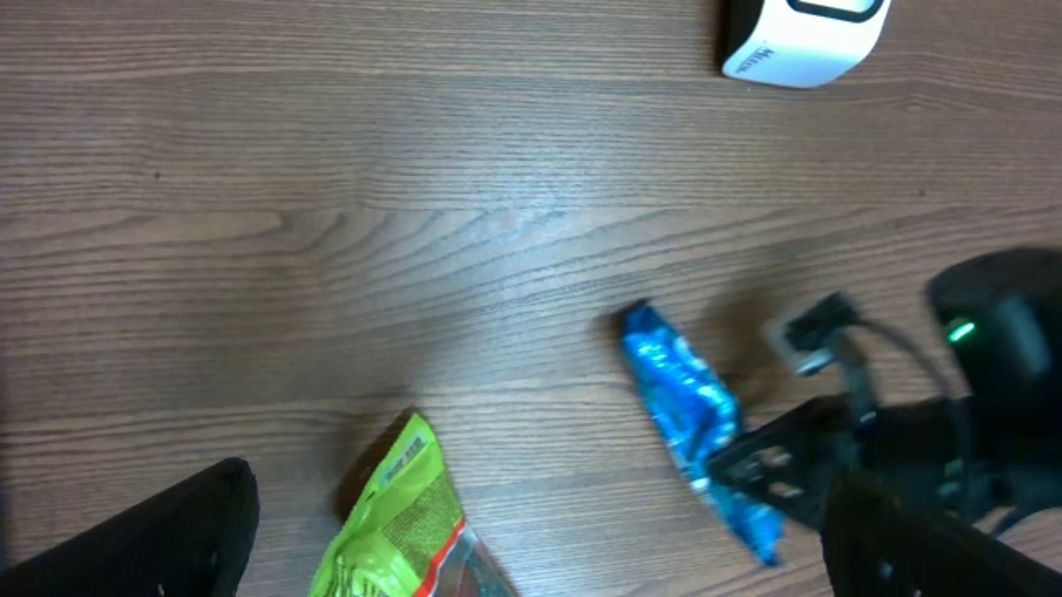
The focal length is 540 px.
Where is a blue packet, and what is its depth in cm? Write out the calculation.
Location: (697, 423)
Endpoints: (635, 303), (777, 560)
Size in pixels = sqrt((777 - 635)**2 + (560 - 303)**2) = 294 px
Physical size ~ 19.3 cm
Depth = focal length * physical size / size in pixels = 540 * 19.3 / 294 = 35.4 cm
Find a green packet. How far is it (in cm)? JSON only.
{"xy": [407, 533], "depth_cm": 31.3}
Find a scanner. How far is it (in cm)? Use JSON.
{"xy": [803, 33], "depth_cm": 34.3}
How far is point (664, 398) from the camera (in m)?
0.377
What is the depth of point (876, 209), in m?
0.436
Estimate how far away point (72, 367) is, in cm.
31.9
